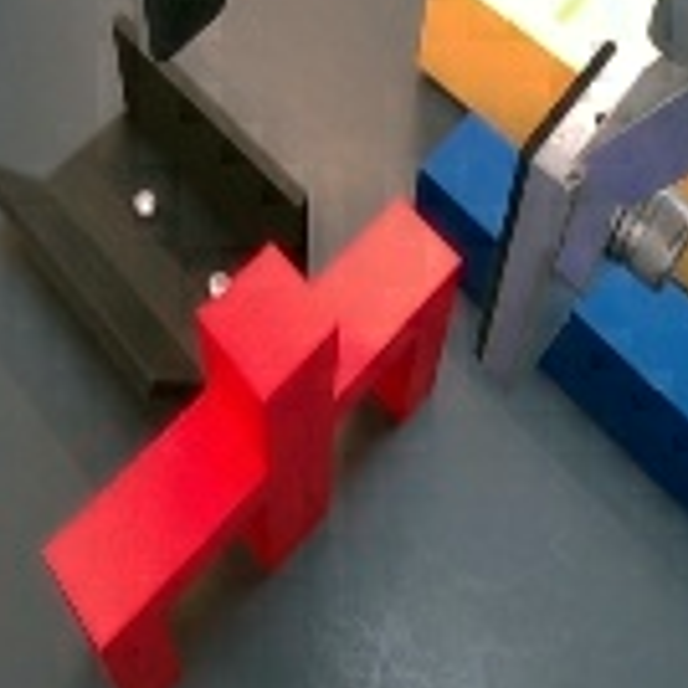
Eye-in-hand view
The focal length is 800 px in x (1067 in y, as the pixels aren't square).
If I'm looking through this camera, how far away is the point at (531, 105)? I need it in inches. Return JSON.
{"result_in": 14.8}
Which of the dark fixture at (151, 218) and the point at (392, 659) is at the greater distance from the camera? Return JSON.
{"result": "dark fixture at (151, 218)"}
Estimate the camera's range to the point at (572, 654). I need it in inches. Return JSON.
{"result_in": 11.7}
At what distance from the camera does the point at (613, 7) appear? I need it in inches. Return JSON.
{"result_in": 14.7}
distance camera the point at (79, 64)
I need it in inches. Return JSON.
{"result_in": 16.1}
Tell me how far into the scene the point at (177, 218) sits, measured from the camera. I need it in inches. Return JSON.
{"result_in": 14.4}
Checking: how far is the dark fixture at (151, 218) from the point at (531, 105)? I need it in inches. Return JSON.
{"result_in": 7.1}
